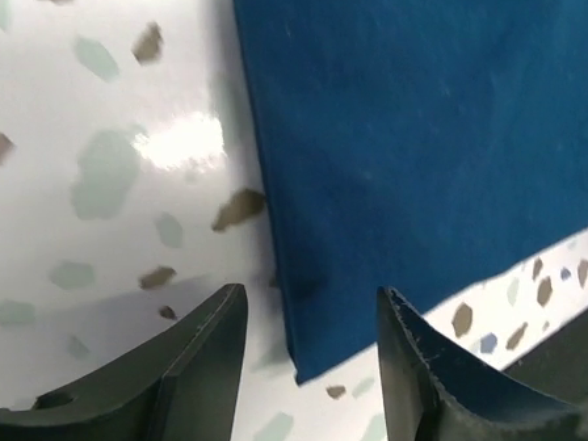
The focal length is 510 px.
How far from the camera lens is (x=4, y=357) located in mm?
136

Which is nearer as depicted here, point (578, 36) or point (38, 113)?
point (38, 113)

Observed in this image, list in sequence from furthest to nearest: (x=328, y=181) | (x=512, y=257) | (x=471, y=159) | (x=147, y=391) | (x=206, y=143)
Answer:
1. (x=512, y=257)
2. (x=471, y=159)
3. (x=328, y=181)
4. (x=206, y=143)
5. (x=147, y=391)

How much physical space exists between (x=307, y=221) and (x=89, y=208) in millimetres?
66

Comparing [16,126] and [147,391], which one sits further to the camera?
[16,126]

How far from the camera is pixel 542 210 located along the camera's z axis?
0.789 feet

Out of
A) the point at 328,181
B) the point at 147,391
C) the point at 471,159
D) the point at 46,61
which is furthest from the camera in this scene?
the point at 471,159

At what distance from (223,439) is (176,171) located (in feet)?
0.234

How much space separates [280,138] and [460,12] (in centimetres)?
8.5

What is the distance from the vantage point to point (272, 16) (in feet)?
0.468

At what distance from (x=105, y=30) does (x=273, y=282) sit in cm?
9.1

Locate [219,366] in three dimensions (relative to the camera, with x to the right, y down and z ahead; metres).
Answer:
(-0.015, 0.031, 0.110)

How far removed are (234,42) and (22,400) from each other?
11.2cm

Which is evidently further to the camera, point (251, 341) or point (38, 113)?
point (251, 341)

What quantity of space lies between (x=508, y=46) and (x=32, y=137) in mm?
173

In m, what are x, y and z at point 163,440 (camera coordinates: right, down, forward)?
(-0.018, 0.031, 0.075)

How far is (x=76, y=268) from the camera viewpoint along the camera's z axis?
0.139 metres

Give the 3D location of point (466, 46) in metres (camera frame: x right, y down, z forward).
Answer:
(0.065, -0.065, 0.186)

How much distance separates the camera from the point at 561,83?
22.4 centimetres

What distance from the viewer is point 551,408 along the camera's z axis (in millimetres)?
59

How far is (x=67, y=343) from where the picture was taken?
14.4 cm

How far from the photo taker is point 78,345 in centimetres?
14.6

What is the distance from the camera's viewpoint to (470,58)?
189mm
